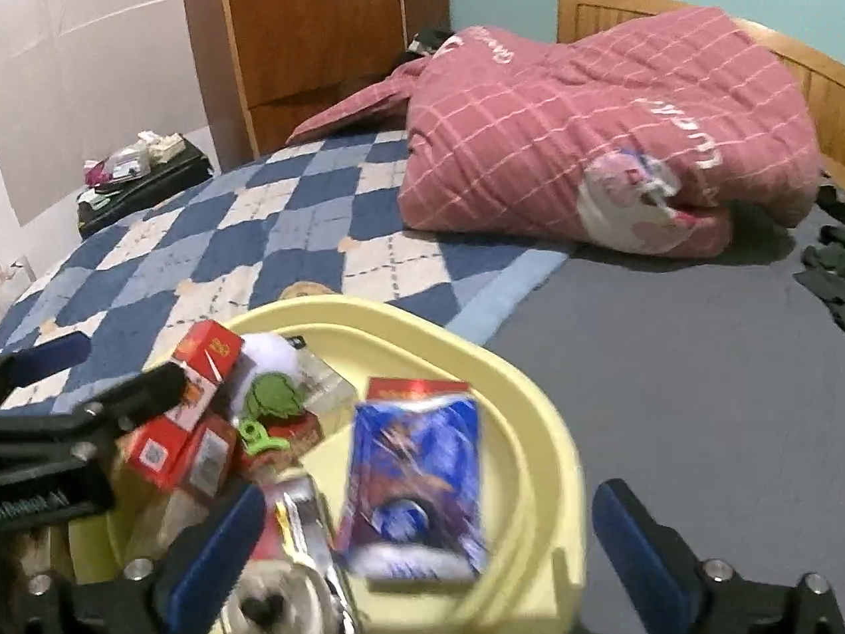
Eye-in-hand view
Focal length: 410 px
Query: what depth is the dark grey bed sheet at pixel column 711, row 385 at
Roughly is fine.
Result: 25 cm
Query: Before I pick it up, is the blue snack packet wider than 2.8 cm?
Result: yes
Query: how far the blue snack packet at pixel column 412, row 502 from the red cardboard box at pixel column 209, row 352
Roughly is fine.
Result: 12 cm
